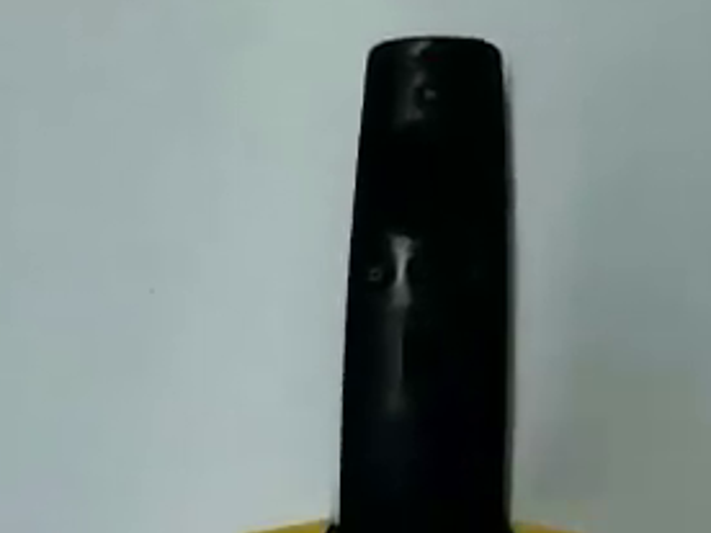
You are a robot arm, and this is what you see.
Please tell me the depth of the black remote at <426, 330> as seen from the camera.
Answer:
approx. 11.2 cm
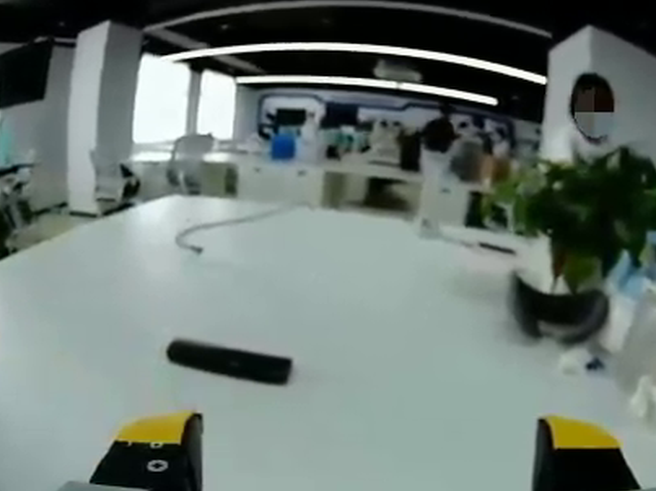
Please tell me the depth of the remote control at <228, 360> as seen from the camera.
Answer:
approx. 35.5 cm
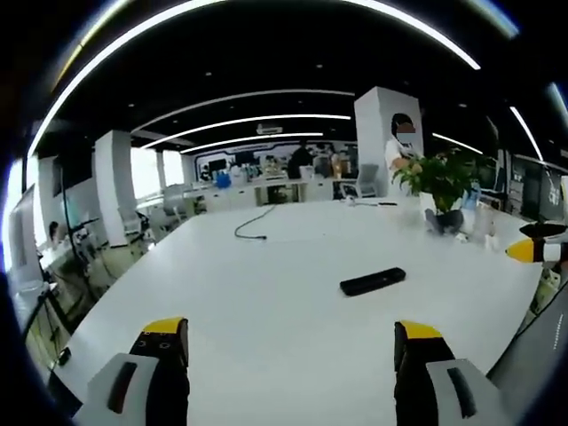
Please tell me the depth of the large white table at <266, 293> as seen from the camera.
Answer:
approx. 35.6 cm
